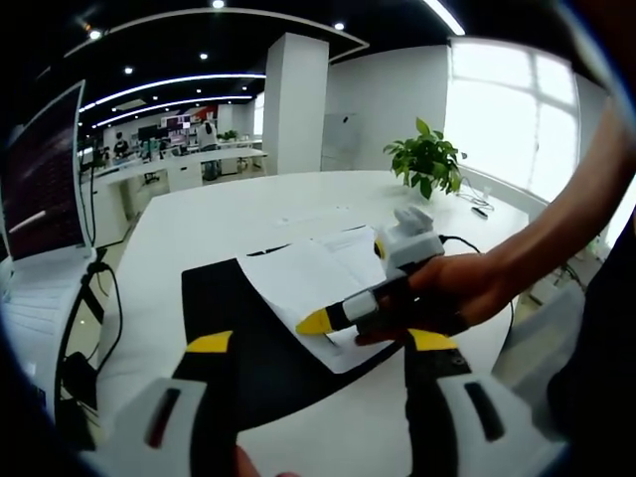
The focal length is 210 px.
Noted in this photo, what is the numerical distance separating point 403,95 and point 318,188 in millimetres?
2445

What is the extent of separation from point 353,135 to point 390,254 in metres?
3.369

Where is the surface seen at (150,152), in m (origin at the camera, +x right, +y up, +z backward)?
(-4.106, 2.080, -3.481)

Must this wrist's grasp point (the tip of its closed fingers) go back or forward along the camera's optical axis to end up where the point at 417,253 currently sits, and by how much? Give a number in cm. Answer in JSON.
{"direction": "forward", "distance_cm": 8.5}

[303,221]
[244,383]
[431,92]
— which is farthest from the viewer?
[431,92]

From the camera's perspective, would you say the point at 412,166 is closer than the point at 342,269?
No

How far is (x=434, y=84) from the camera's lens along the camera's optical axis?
71.36 inches

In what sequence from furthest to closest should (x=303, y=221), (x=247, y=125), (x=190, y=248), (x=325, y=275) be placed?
(x=247, y=125), (x=303, y=221), (x=190, y=248), (x=325, y=275)

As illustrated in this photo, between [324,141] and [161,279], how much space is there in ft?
12.595

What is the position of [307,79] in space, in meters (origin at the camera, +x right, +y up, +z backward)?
(-0.186, 2.250, -2.323)

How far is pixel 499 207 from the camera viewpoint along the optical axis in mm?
1104

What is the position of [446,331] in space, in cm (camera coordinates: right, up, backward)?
(12.2, -9.0, -16.2)

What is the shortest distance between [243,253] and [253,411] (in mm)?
328

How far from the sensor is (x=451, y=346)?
0.256ft

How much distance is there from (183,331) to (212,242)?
26.3 centimetres

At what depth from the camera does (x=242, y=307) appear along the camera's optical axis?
0.302m

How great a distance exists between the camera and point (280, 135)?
2576mm

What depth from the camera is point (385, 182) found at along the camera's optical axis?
118.0 centimetres

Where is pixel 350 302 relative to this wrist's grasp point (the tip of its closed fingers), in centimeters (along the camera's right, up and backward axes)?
(2.5, -0.4, -8.1)

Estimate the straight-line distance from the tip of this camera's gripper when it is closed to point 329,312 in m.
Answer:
0.093

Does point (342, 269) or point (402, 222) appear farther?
point (342, 269)

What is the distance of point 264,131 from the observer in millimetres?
2823

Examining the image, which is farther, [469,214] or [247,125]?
[247,125]

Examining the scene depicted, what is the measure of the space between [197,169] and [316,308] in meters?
2.213

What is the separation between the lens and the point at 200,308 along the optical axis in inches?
11.26

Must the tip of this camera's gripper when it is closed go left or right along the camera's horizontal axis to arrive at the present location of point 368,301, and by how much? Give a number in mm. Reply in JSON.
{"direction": "right", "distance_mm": 42}

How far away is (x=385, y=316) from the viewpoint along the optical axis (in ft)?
0.639
